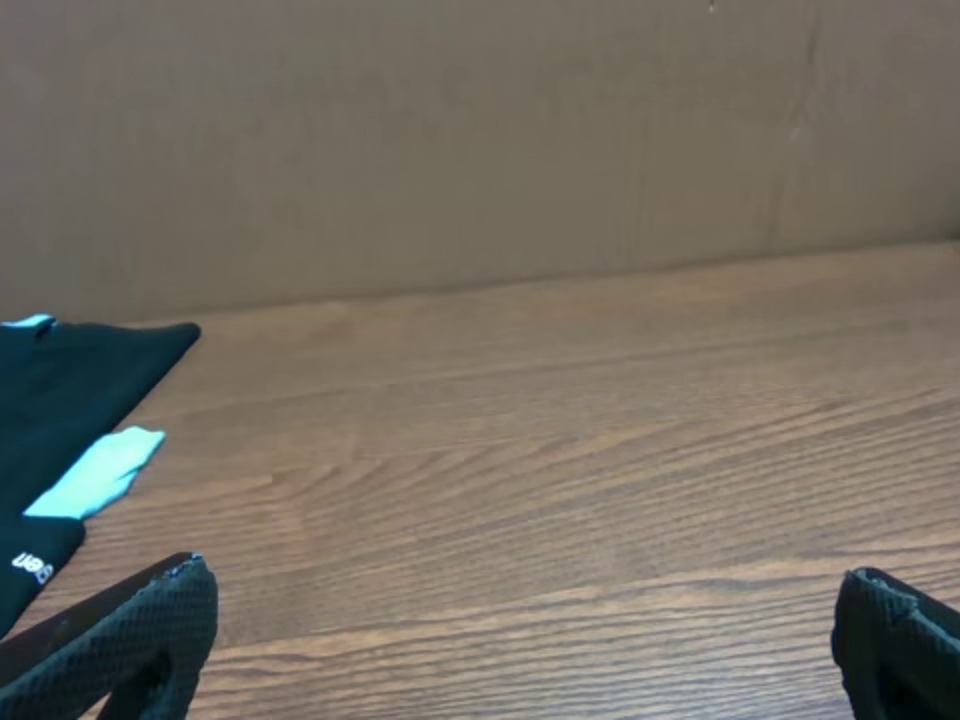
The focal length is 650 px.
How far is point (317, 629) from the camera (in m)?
0.296
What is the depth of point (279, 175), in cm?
54.8
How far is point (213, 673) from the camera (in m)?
0.277
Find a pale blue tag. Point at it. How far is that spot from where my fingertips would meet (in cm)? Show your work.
Where the fingertips would meet: pixel (524, 591), depth ≈ 9.5 cm
Pale blue tag: pixel (95, 475), depth ≈ 38.9 cm
Ahead = object depth - fingertip depth = 38.9 - 9.5 = 29.4 cm
Right of the fingertips ≈ -26.3 cm
Down from the fingertips ≈ 3.5 cm
Distance = sqrt(ahead^2 + right^2 + down^2) = sqrt(29.4^2 + (-26.3)^2 + 3.5^2) = 39.6 cm
